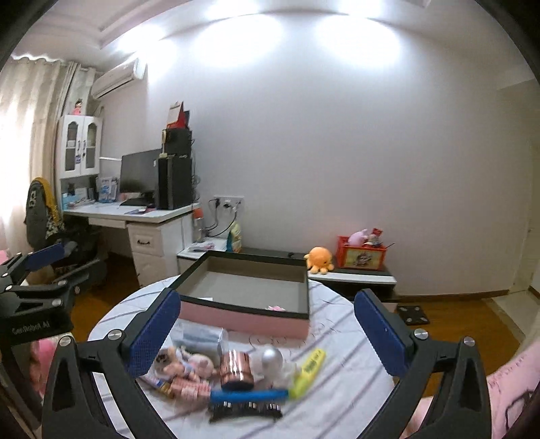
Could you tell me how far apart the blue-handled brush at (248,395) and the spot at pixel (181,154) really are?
4.9 feet
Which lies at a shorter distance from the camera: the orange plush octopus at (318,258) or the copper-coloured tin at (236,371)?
The copper-coloured tin is closer to the camera.
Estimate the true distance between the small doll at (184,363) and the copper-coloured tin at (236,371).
Looks like 0.2 feet.
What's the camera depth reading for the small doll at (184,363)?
That's 0.7 feet.
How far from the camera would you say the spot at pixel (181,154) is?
4.4 feet.
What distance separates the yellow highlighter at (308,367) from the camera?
0.8 feet, roughly.
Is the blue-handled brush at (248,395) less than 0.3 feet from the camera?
no
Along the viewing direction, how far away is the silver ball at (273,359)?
That's 0.8 feet.
